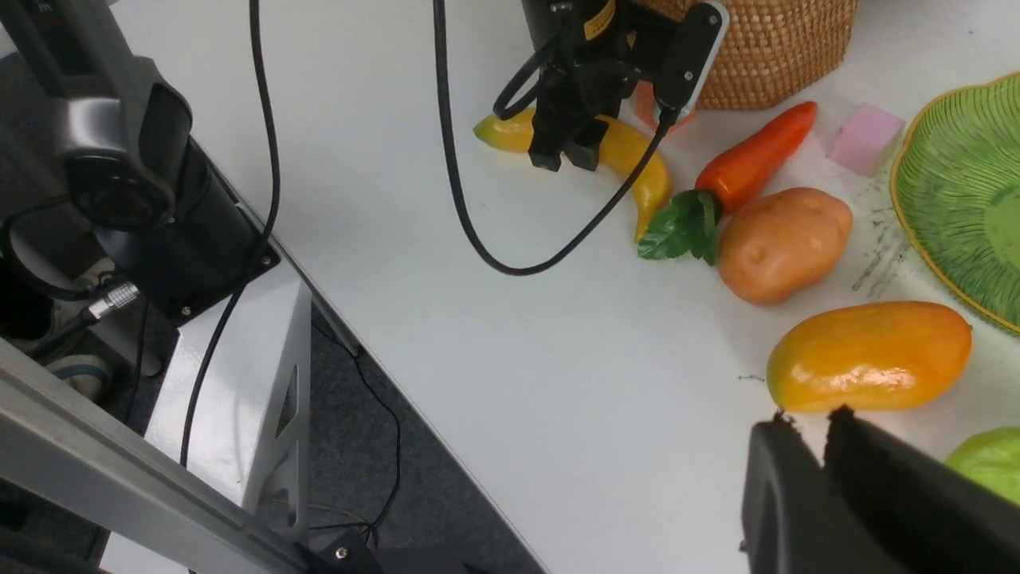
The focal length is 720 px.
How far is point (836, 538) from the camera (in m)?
0.08
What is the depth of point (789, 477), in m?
0.09
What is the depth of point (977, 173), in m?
0.54
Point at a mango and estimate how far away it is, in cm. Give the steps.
Pixel: (868, 355)
Edge pixels: (866, 304), (871, 410)
Span in pixels = √((871 - 866)² + (410 - 304)²) = 106 px
Physical span ≈ 6.3 cm
Depth = focal length · physical span / span in pixels = 720 · 6.3 / 106 = 42.8 cm
